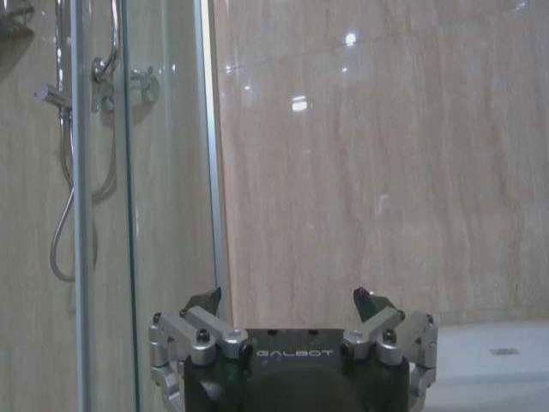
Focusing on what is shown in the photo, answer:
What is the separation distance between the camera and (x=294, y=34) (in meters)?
0.826

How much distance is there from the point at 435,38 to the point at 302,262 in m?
0.595

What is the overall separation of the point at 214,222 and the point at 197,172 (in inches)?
4.69

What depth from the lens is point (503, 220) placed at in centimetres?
73.9

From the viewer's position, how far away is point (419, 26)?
2.539ft

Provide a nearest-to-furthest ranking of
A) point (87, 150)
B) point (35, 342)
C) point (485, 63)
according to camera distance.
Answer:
point (87, 150)
point (485, 63)
point (35, 342)

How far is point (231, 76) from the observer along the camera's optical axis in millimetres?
846

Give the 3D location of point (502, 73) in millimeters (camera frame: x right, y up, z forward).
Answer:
(611, 277, 743)

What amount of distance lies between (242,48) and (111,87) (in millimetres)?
483

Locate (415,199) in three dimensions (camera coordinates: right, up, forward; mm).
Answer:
(381, 24, 755)

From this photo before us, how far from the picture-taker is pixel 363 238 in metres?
0.772

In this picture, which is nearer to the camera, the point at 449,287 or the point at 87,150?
the point at 87,150

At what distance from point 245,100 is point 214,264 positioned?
1.223ft

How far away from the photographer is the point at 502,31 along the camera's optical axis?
0.743 metres

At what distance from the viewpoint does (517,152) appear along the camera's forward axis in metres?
0.731

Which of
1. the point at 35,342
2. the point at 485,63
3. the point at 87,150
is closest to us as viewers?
the point at 87,150

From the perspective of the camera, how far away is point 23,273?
2.976ft

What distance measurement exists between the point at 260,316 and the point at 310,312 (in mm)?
146

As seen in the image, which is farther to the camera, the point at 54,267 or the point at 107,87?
the point at 54,267

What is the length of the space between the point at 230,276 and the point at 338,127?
0.449 meters

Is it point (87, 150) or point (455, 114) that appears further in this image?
point (455, 114)

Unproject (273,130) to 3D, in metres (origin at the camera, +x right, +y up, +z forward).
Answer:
(-0.006, 0.176, 0.821)

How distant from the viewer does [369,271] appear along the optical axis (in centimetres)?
77.4
